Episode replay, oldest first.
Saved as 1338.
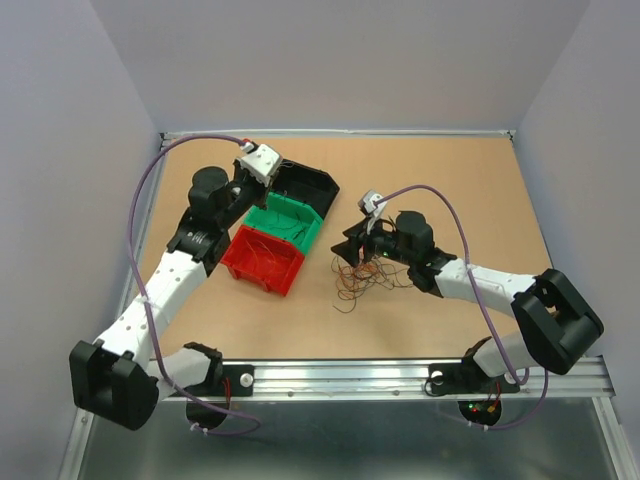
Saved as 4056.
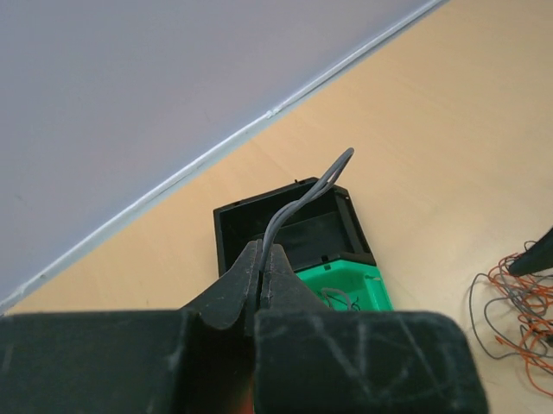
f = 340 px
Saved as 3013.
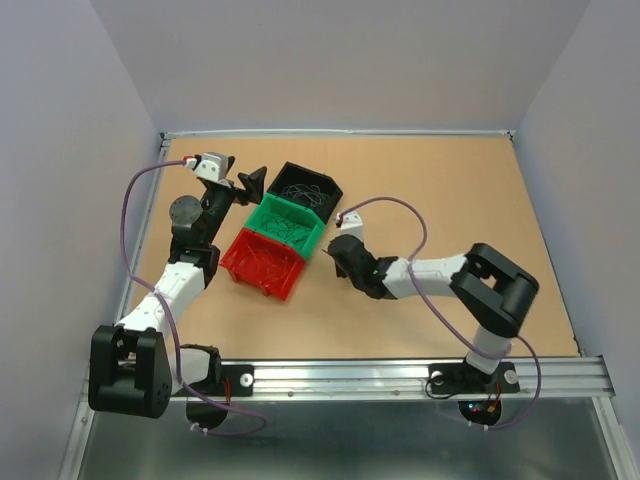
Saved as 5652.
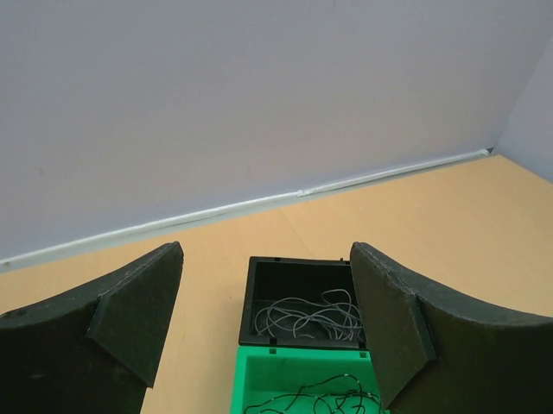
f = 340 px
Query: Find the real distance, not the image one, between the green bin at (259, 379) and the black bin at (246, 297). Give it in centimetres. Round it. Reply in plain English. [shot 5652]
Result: About 8 cm apart.
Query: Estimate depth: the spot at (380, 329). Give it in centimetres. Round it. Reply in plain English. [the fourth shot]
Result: 11 cm, roughly.
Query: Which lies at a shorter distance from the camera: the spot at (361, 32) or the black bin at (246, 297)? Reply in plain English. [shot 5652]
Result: The black bin at (246, 297) is closer.
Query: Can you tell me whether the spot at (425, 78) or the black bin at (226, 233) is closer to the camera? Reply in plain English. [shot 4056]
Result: It's the black bin at (226, 233).
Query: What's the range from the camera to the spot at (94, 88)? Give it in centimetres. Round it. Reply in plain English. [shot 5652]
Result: Roughly 42 cm from the viewpoint.
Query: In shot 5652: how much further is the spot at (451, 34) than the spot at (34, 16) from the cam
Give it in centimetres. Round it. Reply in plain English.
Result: Around 23 cm, I think.
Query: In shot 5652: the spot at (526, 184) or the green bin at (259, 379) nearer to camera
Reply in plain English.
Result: Pretty sure it's the green bin at (259, 379).
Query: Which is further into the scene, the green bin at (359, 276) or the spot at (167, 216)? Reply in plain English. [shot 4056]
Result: Farther: the spot at (167, 216)
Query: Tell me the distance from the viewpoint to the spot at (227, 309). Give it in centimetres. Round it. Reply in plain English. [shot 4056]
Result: Its depth is about 8 cm.
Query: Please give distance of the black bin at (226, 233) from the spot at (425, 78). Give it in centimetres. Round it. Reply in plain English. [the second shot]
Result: Around 44 cm.
